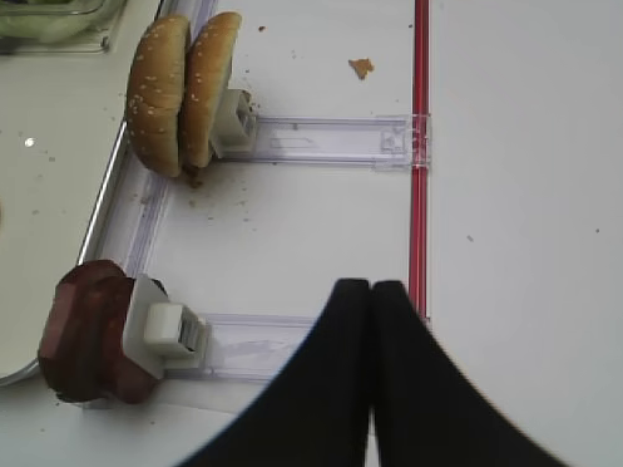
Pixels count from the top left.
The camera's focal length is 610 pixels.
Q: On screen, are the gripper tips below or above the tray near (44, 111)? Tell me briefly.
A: In the image, the gripper tips are below the tray near (44, 111).
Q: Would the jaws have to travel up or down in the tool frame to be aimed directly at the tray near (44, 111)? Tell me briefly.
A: Move the gripper down.
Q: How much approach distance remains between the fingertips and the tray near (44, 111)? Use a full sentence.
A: The approach-axis offset between the TCP and the tray near (44, 111) is 0.291 m.
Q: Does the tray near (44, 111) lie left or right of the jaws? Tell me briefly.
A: The tray near (44, 111) is positioned to the gripper's left.
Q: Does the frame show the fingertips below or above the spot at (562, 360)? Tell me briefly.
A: In the frame, the fingertips are above the spot at (562, 360).
